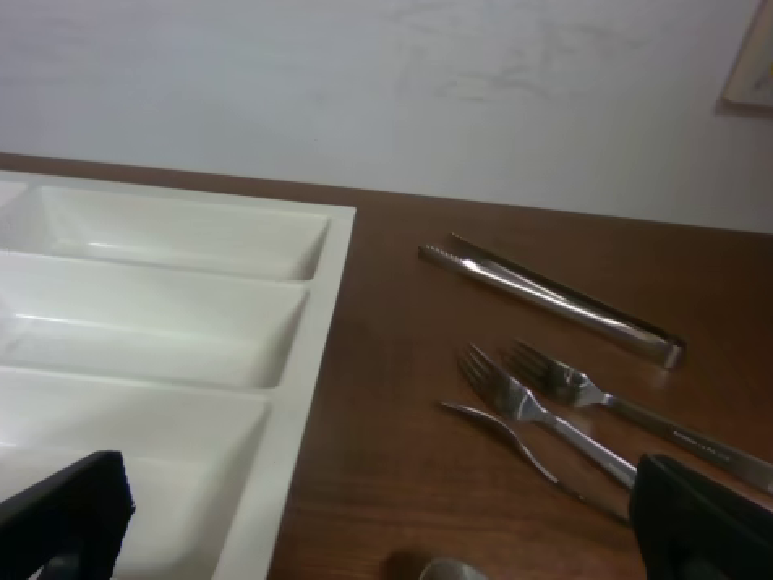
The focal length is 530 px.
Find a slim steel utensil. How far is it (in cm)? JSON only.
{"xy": [478, 263], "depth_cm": 47.3}
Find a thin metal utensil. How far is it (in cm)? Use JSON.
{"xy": [470, 412], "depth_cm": 32.5}
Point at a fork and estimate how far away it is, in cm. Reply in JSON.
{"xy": [564, 384], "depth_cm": 34.3}
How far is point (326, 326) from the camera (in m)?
0.303
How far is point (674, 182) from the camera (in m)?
0.592
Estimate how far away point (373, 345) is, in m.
0.374
